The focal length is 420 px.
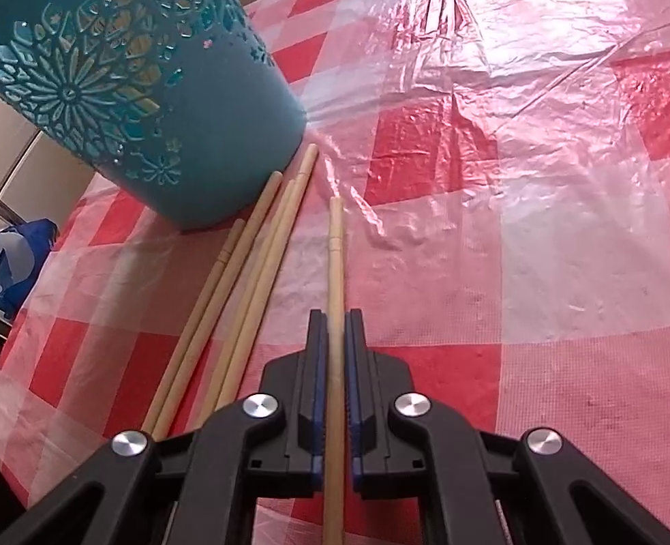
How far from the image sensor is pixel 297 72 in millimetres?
248

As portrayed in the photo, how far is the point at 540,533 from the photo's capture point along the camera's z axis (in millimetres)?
55

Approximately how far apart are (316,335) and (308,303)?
0.04 metres

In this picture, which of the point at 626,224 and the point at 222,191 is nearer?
the point at 626,224

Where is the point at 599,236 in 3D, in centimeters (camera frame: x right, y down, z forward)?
(7.7, -0.8, 10.5)

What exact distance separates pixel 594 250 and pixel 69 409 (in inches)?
9.73

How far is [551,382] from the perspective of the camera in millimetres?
95

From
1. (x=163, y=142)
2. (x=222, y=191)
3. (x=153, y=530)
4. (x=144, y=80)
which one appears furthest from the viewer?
(x=222, y=191)

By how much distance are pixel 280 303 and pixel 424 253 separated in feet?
0.19

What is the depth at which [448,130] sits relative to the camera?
0.16 meters

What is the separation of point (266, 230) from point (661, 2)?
22.5cm

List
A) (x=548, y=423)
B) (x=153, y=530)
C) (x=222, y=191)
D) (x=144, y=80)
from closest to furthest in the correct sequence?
(x=153, y=530) → (x=548, y=423) → (x=144, y=80) → (x=222, y=191)

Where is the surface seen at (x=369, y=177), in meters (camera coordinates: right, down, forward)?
(0.014, -0.039, 0.167)

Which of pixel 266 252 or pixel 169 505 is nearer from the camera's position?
pixel 169 505

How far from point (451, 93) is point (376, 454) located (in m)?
0.15

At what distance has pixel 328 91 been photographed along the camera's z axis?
21.7 cm

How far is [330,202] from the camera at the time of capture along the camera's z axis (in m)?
0.17

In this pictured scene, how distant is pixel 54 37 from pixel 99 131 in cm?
4.6

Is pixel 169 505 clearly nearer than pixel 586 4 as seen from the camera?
Yes

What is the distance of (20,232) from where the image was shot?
65.5 cm

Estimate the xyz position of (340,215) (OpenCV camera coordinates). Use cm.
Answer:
(0.2, -2.2, 16.4)

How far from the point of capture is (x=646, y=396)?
79 mm

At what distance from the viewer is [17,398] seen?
0.22m
